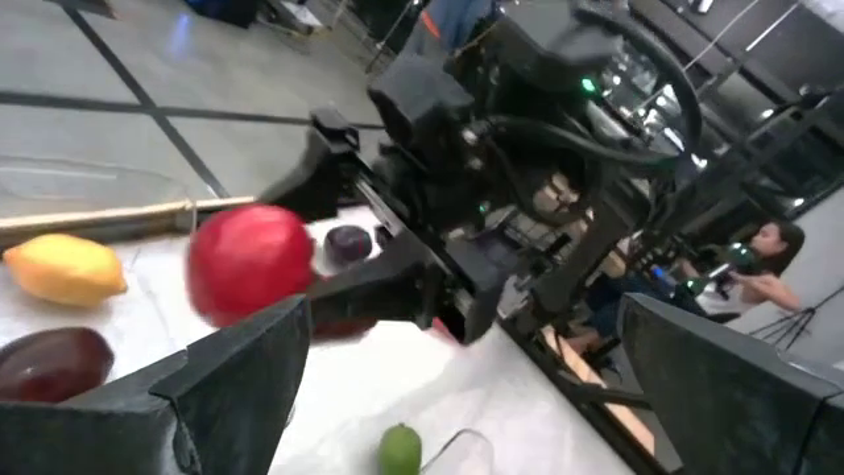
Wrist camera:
<question>Distance of the fruit at pixel 66,268 from the lens? Measure in centimeters. Digits only.</question>
<answer>32.3</answer>
<question>Can you confirm the fruit at pixel 66,268 lies to the right of the end effector?</question>
<answer>No</answer>
